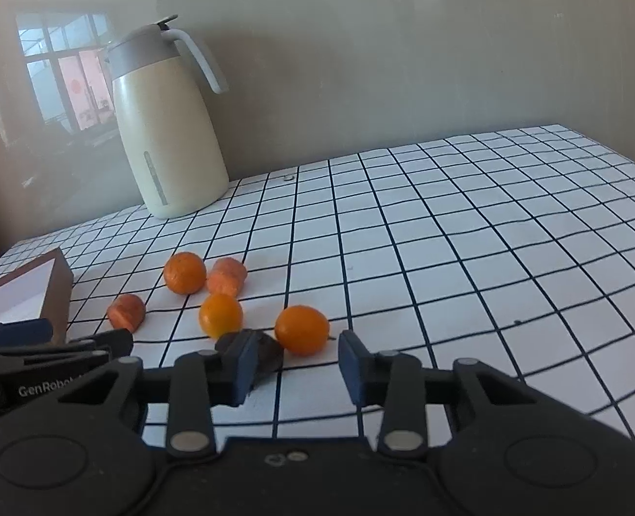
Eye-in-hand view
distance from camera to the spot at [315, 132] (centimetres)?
53.4 cm.
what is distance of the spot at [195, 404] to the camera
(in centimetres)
6.8 cm.
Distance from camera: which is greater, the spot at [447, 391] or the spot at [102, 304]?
The spot at [102, 304].
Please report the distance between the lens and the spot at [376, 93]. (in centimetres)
50.3 cm.
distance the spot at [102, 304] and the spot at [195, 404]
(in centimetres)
32.2 cm.
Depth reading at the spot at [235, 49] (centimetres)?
46.5 cm.
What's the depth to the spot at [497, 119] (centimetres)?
51.4 cm.
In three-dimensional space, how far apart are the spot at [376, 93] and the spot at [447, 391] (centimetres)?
50.4 cm.
